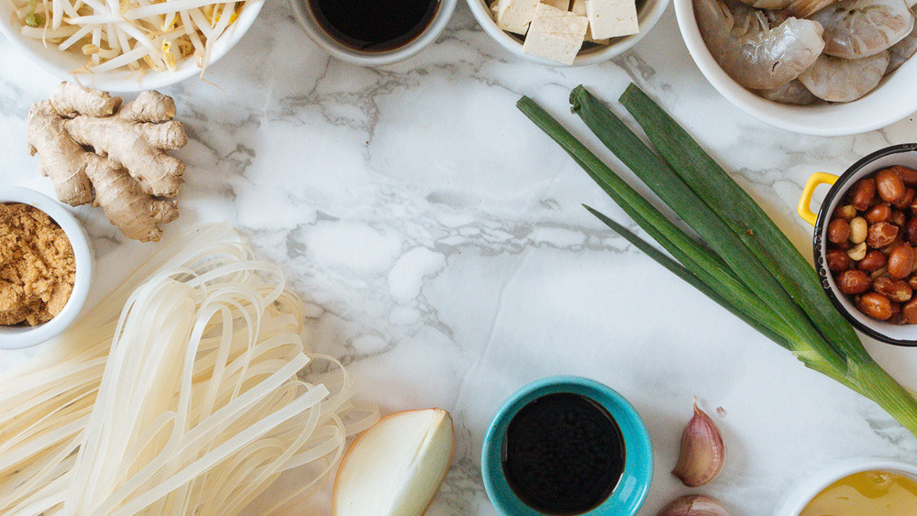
Need to know how long the garlic clove at pixel (x=700, y=451) is before moving on. Measure in centimeters. Roughly is fine.
3 cm
Width of the ginger root at pixel (x=112, y=154) please.
A: 3 cm B: 2 cm C: 6 cm
C: 6 cm
What depth does the camera see the raw shrimp at pixel (x=845, y=76) at?
A: 20 cm B: 42 cm C: 29 cm D: 14 cm
C: 29 cm
Checking: how far is the garlic clove at pixel (x=700, y=451) from the ginger root at pixel (x=112, y=154)?
A: 25 cm B: 14 cm
A: 25 cm
